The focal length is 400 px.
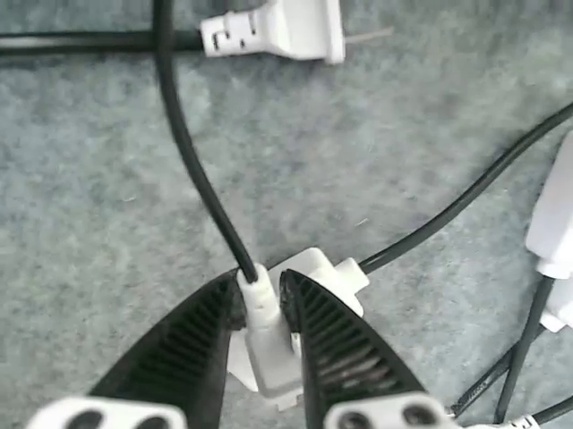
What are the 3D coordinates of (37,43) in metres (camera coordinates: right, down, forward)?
(-0.067, -0.044, 0.104)

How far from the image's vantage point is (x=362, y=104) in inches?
5.15

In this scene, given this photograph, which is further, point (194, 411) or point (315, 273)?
point (315, 273)

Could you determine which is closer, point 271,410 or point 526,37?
point 526,37

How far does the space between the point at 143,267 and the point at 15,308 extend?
4.2 centimetres

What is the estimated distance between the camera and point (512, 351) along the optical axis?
0.189 m

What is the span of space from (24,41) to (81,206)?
4.7 centimetres

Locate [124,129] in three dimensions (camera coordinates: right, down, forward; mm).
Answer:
(-50, -25, 117)

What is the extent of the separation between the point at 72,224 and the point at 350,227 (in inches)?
3.60

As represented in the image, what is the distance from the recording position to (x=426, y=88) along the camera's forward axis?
134 millimetres

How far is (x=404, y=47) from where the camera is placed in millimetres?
127

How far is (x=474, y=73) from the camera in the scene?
5.34 inches

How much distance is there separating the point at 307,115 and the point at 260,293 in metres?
0.057

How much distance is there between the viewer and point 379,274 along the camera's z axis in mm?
158

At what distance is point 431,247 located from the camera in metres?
0.159

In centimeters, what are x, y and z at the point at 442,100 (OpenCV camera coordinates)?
(4.9, -3.9, 13.7)

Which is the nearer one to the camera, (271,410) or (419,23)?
(419,23)

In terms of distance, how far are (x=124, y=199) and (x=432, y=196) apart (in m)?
0.107

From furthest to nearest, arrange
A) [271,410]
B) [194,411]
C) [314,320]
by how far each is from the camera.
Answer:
[271,410] > [314,320] > [194,411]

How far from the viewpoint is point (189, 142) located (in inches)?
4.80

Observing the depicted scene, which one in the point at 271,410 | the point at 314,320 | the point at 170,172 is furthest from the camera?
the point at 271,410

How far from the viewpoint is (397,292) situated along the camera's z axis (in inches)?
6.44
